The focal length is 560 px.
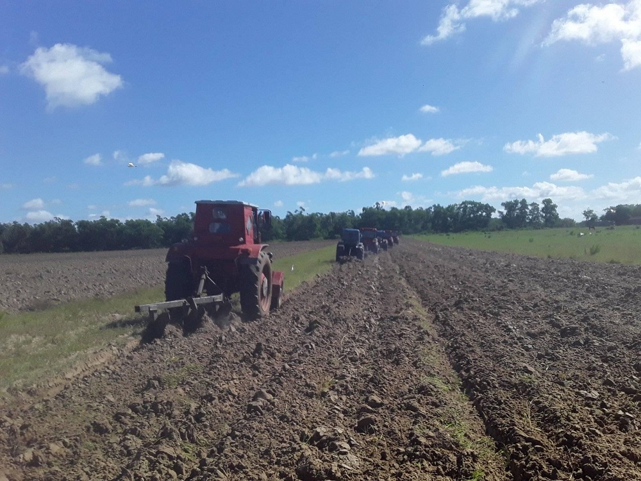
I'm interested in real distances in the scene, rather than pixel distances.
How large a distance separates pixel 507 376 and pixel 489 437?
5.87 ft

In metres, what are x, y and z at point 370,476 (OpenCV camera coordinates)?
(0.37, 1.77, 4.18)

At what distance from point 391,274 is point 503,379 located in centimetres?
1552

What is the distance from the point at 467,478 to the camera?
163 inches

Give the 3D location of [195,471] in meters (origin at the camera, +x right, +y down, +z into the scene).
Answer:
(-0.97, 1.81, 4.35)

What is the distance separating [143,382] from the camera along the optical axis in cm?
668

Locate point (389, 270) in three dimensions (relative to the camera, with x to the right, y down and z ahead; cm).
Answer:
(297, 131, 2395)

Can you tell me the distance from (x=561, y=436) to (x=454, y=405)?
1.20 meters

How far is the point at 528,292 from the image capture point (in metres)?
14.2

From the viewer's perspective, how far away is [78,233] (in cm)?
6769

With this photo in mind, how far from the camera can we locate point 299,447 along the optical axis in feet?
15.4

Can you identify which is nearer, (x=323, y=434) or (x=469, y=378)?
(x=323, y=434)

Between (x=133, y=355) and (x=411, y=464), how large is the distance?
16.6 ft

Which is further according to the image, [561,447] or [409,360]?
[409,360]

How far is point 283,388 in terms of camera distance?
20.5 ft

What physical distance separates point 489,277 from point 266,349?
43.8ft

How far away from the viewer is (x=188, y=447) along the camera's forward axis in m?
4.80

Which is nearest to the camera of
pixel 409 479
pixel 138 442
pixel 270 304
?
pixel 409 479

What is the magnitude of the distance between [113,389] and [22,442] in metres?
1.59

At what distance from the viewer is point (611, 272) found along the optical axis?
794 inches

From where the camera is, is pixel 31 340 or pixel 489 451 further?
pixel 31 340

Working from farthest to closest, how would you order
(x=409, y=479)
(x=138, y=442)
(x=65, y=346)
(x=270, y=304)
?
(x=270, y=304)
(x=65, y=346)
(x=138, y=442)
(x=409, y=479)

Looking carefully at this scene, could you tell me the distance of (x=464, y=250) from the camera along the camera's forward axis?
1805 inches
